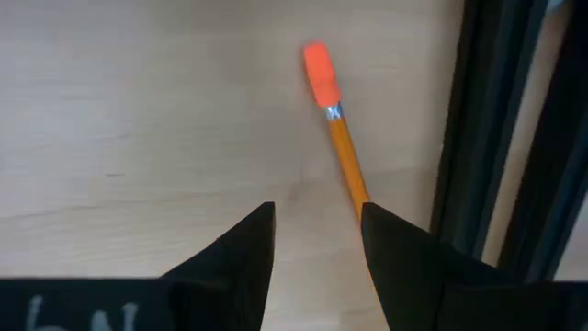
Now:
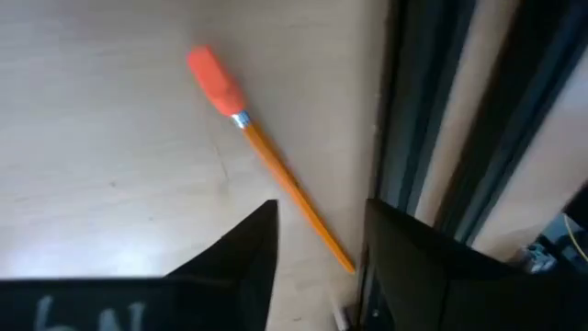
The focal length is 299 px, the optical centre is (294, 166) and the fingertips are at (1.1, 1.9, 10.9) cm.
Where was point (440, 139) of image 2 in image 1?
[507, 165]
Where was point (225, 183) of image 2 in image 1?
[298, 188]
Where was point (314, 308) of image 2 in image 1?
out of view
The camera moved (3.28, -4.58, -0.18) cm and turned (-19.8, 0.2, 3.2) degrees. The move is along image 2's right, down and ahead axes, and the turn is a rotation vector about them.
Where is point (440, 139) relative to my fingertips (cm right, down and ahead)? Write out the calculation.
Match in image 1: (507, 165)
Lens distortion: small
With the camera's turn undone = (507, 165) rotated by (19.8, -0.2, -3.2) degrees = (517, 44)
Disparity in y = 44 - 139 = -95 px
Pixels from centre = 44 - 166 = -122 px
Depth = (focal length · move down - pixels from centre · move ahead) / disparity = (299 · (-4.58) - (-122) · (-0.18)) / (-95) = (-1369.42 - 21.96) / (-95) = -1391.38 / (-95) = 14.6 cm
Right of the camera = (x - centre x) · depth / focal length = (440 - 294) · 14.6 / 299 = 7.1 cm
Down from the camera = (y - centre y) · depth / focal length = (139 - 166) · 14.6 / 299 = -1.3 cm
From the fingertips = (right, down, depth) - fingertips = (7.1, -1.3, 14.6) - (1.1, 1.9, 10.9) = (6.0, -3.2, 3.7) cm
Would closing now pinch that exact spot? no
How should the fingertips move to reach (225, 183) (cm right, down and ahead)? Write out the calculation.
Match in image 1: (298, 188)
Lens distortion: small
With the camera's turn undone = (298, 188) rotated by (19.8, -0.2, -3.2) degrees = (295, 82)
Disparity in y = 82 - 183 = -101 px
Pixels from centre = 82 - 166 = -84 px
Depth = (focal length · move down - pixels from centre · move ahead) / disparity = (299 · (-4.58) - (-84) · (-0.18)) / (-101) = (-1369.42 - 15.12) / (-101) = -1384.54 / (-101) = 13.7 cm
Right of the camera = (x - centre x) · depth / focal length = (225 - 294) · 13.7 / 299 = -3.2 cm
Down from the camera = (y - centre y) · depth / focal length = (183 - 166) · 13.7 / 299 = 0.8 cm
From the fingertips = (right, down, depth) - fingertips = (-3.2, 0.8, 13.7) - (1.1, 1.9, 10.9) = (-4.3, -1.1, 2.8) cm
Would closing now pinch that exact spot? no
